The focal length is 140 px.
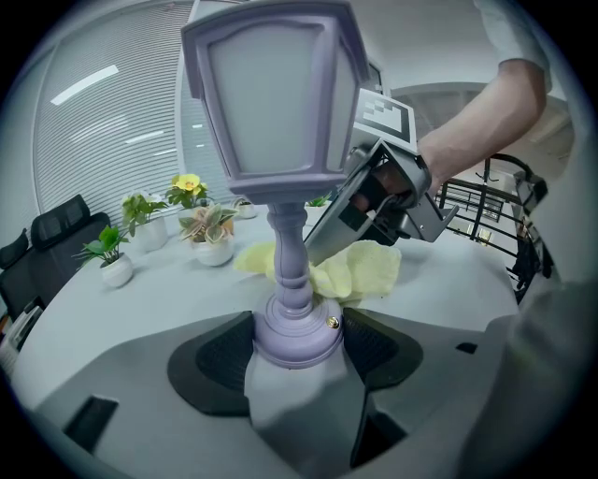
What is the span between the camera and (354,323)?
0.074 metres

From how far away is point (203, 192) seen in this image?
0.319 metres

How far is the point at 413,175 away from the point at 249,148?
0.358 feet

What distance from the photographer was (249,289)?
14.8 centimetres

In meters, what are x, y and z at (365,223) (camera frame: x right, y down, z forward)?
(0.052, -0.013, 0.103)

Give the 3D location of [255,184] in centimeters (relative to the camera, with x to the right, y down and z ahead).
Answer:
(-1.5, -1.9, 4.5)

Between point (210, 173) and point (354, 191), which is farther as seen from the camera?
point (210, 173)

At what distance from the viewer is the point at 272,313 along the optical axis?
0.096m

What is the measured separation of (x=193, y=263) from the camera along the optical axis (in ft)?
0.648

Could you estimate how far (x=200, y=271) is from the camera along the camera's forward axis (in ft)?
0.585

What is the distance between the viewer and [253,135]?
0.037 m

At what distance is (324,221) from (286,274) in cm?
5.6

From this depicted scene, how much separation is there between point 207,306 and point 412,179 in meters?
0.214

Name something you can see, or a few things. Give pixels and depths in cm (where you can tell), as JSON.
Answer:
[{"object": "cloth", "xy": [360, 271], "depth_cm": 10.4}, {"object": "lilac lantern-shaped lamp", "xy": [272, 104]}]

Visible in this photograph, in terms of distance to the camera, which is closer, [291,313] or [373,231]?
[291,313]

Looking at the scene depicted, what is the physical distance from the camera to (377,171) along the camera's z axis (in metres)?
0.101

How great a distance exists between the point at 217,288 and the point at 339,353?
0.144 m

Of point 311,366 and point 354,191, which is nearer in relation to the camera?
point 311,366
